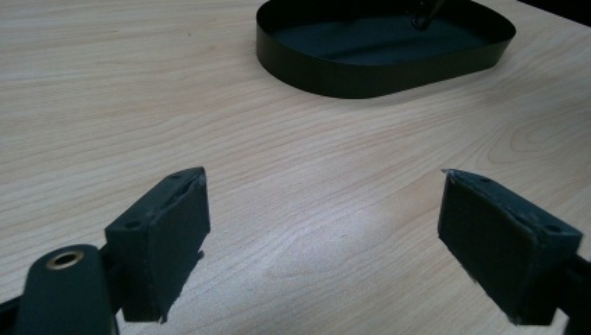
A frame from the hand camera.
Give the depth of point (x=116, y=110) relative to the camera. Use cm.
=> Around 19.9 cm.
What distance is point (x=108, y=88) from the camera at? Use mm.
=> Around 215 mm.
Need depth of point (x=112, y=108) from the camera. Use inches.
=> Around 7.9 in.
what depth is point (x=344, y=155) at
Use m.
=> Around 0.195 m.
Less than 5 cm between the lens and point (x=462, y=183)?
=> No.
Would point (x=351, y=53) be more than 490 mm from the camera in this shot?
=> No.
